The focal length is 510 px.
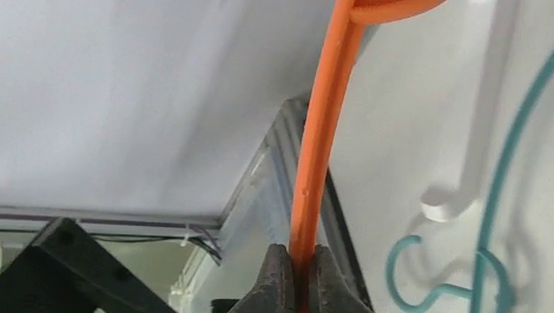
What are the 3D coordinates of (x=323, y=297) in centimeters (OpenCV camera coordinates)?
(0.9, 2.8, 10.0)

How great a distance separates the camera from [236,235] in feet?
2.513

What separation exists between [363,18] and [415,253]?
1.077 feet

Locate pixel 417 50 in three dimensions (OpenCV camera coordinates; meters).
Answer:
(0.121, -0.091, 0.436)

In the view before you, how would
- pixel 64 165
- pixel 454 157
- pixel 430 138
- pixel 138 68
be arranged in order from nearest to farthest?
1. pixel 454 157
2. pixel 430 138
3. pixel 138 68
4. pixel 64 165

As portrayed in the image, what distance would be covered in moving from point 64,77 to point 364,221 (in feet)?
1.194

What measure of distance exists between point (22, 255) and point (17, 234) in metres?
0.549

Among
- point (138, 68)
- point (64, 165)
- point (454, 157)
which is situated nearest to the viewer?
point (454, 157)

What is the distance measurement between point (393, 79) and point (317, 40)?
0.523 feet

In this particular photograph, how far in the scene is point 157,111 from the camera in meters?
0.641

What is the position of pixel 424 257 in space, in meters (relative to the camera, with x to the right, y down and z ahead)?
(0.118, 0.080, 0.394)

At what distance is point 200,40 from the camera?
573 millimetres

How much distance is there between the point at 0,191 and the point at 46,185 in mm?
58

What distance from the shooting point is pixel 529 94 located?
0.320 metres

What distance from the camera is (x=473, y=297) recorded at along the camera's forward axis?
0.323 meters

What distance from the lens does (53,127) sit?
0.632 meters

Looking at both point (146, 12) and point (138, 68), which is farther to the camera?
point (138, 68)

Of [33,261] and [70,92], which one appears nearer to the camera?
[33,261]

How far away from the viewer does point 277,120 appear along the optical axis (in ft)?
2.220

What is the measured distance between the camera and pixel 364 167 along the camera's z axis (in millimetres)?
486

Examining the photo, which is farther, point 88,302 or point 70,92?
point 70,92

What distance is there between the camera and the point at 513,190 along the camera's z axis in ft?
1.068

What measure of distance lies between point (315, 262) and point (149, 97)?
1.748ft
